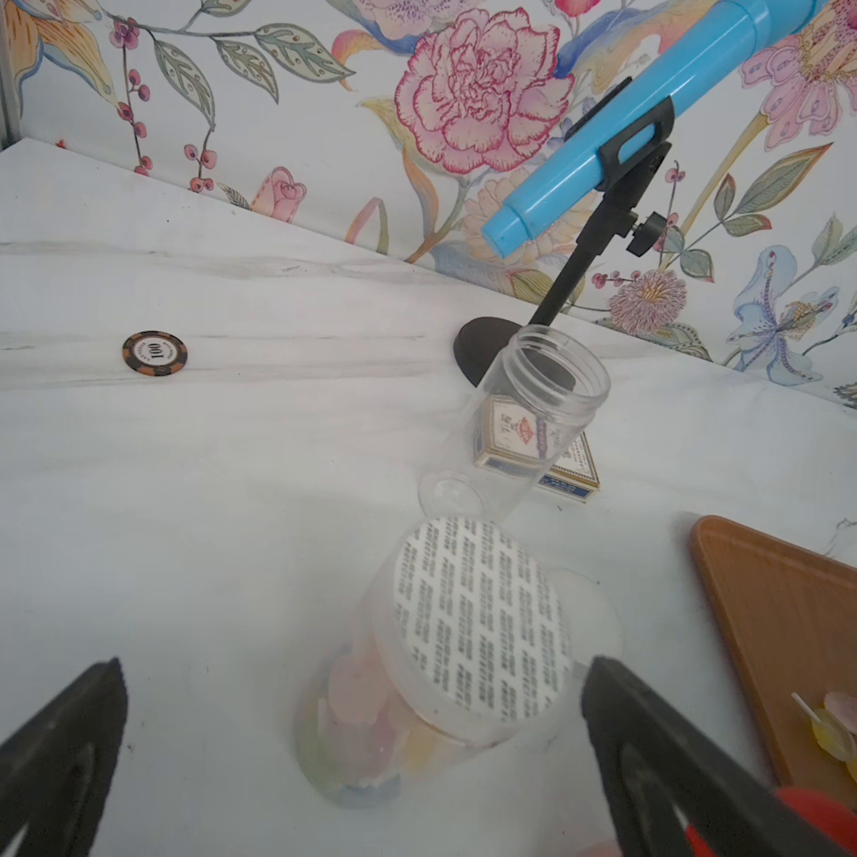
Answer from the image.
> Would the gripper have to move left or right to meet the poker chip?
Left.
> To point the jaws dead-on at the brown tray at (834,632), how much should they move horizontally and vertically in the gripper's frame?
33.3 cm right and 18.8 cm down.
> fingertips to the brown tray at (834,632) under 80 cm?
Yes.
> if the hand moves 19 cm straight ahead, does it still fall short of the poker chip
Yes.
